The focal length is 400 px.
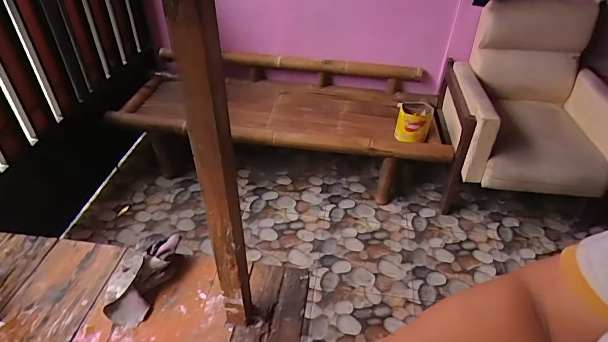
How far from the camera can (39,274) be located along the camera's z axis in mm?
803

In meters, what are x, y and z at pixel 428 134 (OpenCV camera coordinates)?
(0.589, -0.174, 1.876)

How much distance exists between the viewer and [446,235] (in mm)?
1882

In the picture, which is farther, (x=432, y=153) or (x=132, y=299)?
(x=432, y=153)

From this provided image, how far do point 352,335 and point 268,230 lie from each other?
2.118ft

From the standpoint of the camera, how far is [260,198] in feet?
6.809

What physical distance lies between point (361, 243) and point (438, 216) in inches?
17.11

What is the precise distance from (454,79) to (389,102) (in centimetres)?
39.7

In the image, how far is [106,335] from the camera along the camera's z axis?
70.8cm

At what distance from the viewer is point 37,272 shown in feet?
2.649

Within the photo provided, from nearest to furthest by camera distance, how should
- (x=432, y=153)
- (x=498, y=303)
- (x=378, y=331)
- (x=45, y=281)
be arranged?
(x=498, y=303) < (x=45, y=281) < (x=378, y=331) < (x=432, y=153)

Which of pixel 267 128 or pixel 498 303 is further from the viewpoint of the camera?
pixel 267 128

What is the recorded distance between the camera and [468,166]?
5.666ft

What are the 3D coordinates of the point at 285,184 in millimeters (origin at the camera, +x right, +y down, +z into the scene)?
(-102, 75, 2142)

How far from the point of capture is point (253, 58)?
229.9 cm

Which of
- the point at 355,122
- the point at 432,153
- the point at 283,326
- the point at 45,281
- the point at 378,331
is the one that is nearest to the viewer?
the point at 283,326

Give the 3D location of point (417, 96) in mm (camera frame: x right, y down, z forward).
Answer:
(639, -421, 2229)

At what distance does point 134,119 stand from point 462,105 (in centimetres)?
160.6

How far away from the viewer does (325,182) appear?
217.2 centimetres

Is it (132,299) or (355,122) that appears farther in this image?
(355,122)

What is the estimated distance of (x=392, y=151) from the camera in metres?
1.854

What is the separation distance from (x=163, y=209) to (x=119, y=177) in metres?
0.370

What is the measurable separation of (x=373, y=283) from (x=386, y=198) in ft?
1.518
